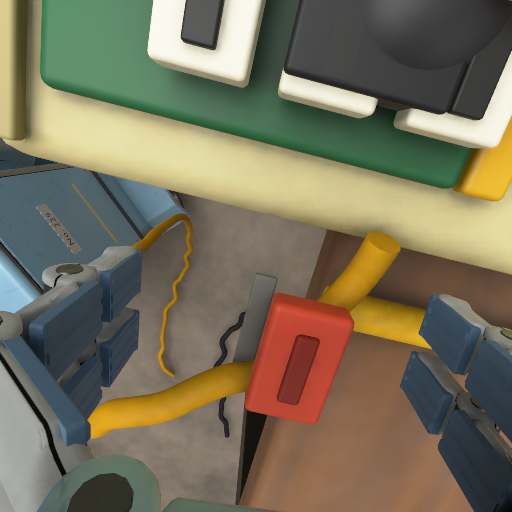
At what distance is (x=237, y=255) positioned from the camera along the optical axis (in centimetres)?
102.3

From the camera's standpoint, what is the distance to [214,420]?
122.8 cm

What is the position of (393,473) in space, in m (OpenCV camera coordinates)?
(0.102, 0.162, 0.250)

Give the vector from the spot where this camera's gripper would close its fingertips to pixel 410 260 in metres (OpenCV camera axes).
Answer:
(0.081, -0.026, 0.051)

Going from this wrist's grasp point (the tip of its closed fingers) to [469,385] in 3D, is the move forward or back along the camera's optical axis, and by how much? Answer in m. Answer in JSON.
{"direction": "back", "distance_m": 0.036}

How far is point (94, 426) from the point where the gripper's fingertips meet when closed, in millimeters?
109

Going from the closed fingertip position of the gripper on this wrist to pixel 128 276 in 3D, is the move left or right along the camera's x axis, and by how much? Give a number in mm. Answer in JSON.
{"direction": "left", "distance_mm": 58}

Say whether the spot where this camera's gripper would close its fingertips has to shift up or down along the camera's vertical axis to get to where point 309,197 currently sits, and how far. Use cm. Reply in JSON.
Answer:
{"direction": "up", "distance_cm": 5.2}

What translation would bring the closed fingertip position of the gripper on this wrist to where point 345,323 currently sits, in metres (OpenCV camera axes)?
(0.026, -0.002, -0.013)

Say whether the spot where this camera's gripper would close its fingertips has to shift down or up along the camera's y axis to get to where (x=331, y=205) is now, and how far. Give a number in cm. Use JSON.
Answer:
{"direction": "up", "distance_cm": 4.9}

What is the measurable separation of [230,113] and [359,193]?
6.0 centimetres

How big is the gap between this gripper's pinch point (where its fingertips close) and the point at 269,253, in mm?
873

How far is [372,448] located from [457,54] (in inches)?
9.77

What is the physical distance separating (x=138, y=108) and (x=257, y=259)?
90.6cm

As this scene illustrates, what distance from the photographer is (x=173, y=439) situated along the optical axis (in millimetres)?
1263

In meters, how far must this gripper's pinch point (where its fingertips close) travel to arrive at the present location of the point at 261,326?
0.011

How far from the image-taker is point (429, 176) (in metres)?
0.125

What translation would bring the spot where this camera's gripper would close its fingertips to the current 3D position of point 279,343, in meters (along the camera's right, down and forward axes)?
(0.000, 0.007, -0.010)

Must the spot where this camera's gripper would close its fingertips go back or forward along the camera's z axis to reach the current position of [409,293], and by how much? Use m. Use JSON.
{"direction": "forward", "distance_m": 0.058}

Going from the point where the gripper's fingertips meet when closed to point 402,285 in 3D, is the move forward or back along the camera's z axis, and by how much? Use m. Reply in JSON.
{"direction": "forward", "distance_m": 0.056}
